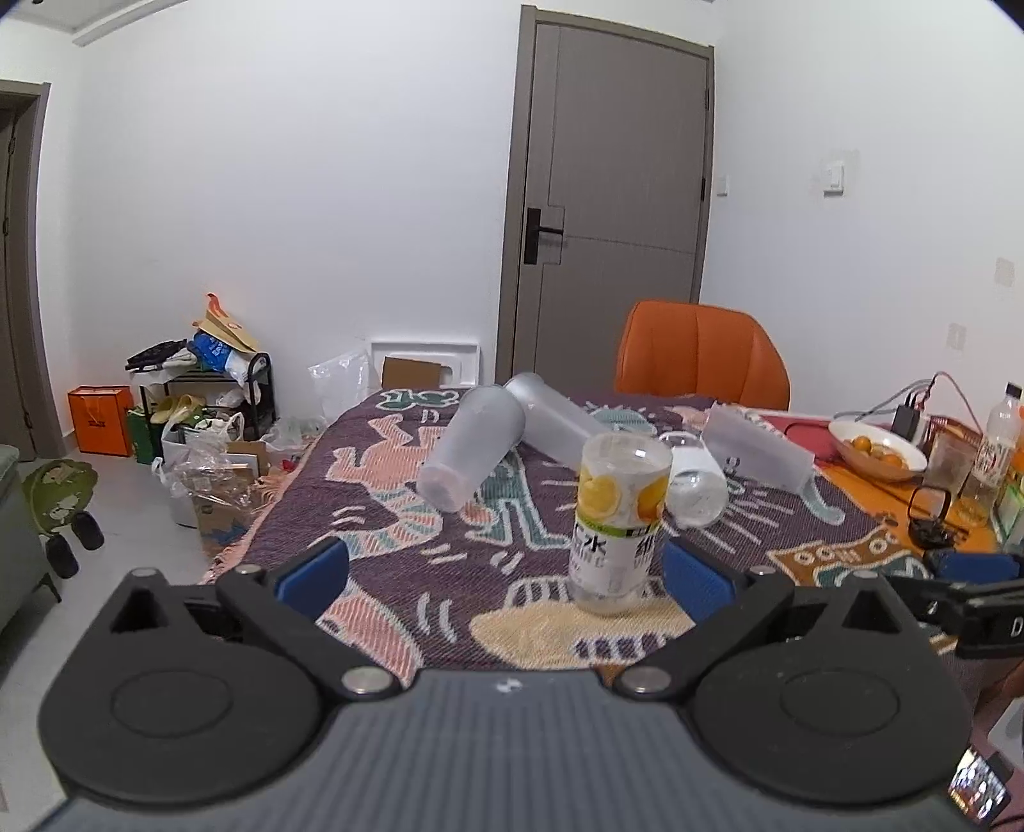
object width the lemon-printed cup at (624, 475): 5.5cm.
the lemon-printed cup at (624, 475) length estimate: 11.4cm.
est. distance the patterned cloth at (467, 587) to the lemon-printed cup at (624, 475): 15.2cm.
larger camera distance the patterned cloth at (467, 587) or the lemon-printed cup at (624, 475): The patterned cloth.
